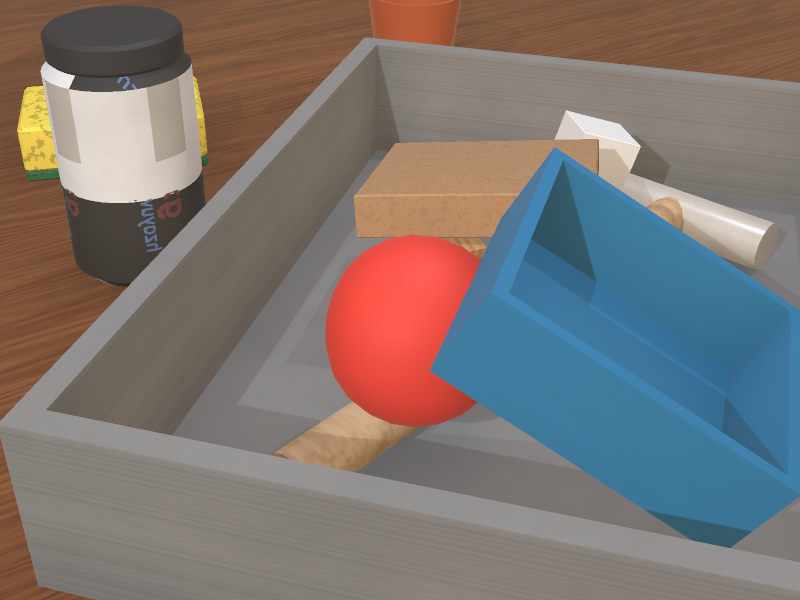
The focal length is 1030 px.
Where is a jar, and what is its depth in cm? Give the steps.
Location: (122, 134)
Edges: (56, 156), (197, 130)
Apparent size = √((197 - 56)² + (156 - 130)²) = 143 px
Actual size ≈ 7.0 cm
Depth = focal length · actual size / apparent size = 1030 · 7.0 / 143 = 50.4 cm
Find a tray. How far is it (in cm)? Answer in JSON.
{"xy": [649, 331], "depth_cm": 40.7}
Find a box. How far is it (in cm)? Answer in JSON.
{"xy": [454, 185], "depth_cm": 46.2}
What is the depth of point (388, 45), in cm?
64.5
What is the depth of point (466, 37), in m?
0.890
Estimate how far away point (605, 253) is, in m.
0.404
